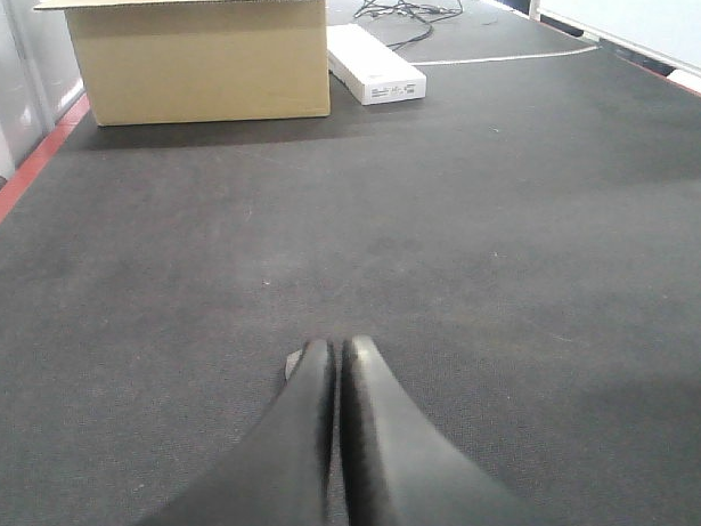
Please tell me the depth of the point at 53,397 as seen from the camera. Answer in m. The point at 53,397 lies at roughly 0.506 m from the camera.
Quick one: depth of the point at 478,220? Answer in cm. The distance from the camera to the point at 478,220 is 75.3 cm.
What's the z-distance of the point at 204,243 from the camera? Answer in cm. Measured from the camera, the point at 204,243 is 71.9 cm away.
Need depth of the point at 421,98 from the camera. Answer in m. Measured from the camera, the point at 421,98 is 1.181 m away.
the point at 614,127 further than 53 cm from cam yes
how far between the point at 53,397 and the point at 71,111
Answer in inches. As the crow flies, the point at 53,397 to the point at 71,111 is 34.7 in.
